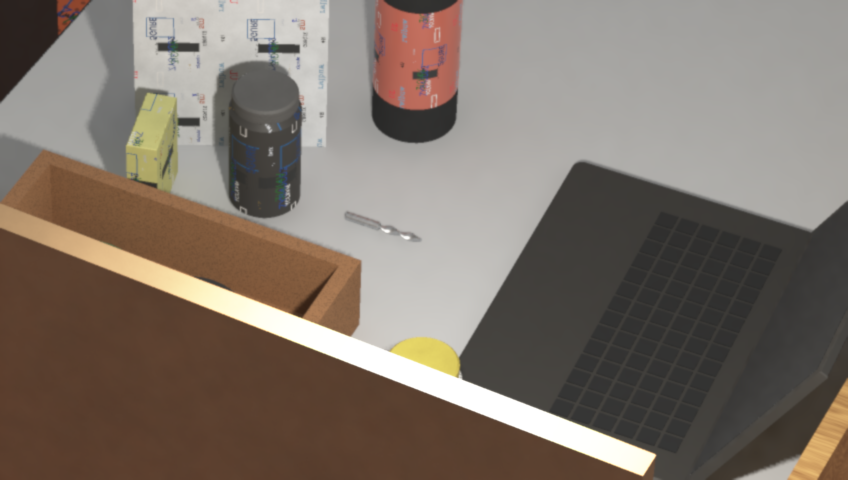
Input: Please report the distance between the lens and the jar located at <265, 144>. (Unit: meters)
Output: About 3.27 m
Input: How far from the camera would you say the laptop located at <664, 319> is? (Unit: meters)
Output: About 3.25 m
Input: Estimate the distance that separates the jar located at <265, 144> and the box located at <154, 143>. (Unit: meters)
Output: About 0.09 m
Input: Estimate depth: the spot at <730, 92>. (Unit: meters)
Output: About 3.48 m
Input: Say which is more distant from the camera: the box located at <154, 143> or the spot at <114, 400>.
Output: The box located at <154, 143>
